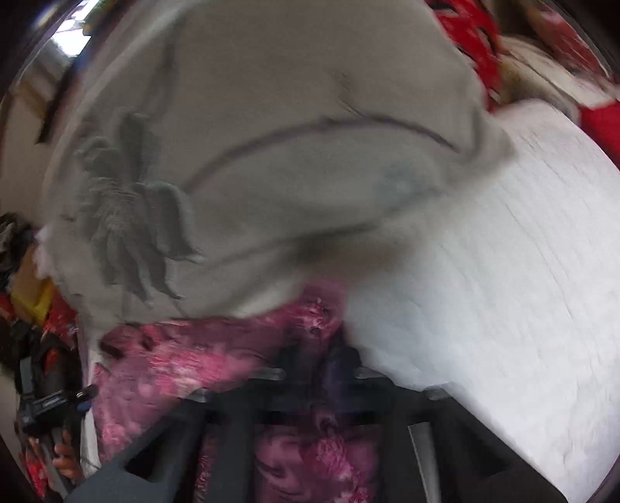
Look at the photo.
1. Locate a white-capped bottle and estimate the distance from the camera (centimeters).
white-capped bottle not found
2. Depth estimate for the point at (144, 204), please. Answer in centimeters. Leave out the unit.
13.6
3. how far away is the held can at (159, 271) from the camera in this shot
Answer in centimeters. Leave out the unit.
held can not visible
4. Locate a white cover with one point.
(504, 271)
